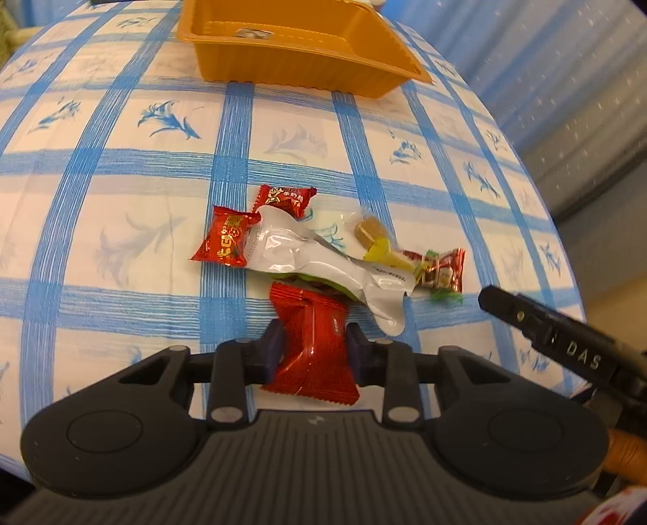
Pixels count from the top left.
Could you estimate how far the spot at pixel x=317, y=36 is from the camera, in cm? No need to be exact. 36 cm
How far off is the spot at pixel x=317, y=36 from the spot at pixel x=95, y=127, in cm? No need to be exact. 33 cm
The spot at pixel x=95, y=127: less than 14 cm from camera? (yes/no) no
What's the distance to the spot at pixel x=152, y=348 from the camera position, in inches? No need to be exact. 6 in
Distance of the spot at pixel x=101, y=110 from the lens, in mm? 195 mm
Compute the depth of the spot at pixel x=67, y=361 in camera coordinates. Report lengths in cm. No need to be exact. 12 cm
